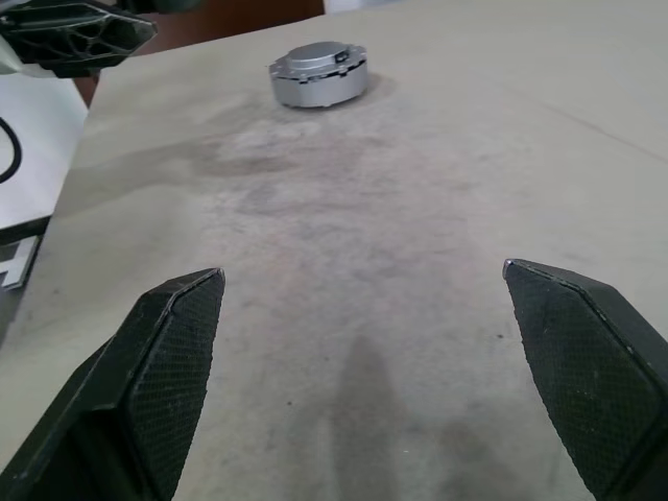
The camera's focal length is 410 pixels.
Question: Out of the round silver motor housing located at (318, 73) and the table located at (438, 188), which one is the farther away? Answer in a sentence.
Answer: I think the round silver motor housing.

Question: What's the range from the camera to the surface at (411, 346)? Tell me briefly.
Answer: 174 millimeters or so.

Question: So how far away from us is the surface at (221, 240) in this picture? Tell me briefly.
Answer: Looks like 257 millimeters.

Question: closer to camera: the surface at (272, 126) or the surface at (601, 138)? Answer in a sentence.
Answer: Pretty sure it's the surface at (601, 138).

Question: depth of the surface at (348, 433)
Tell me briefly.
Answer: About 150 millimeters.

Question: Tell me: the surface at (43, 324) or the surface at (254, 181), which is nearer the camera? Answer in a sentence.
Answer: The nearer one is the surface at (43, 324).

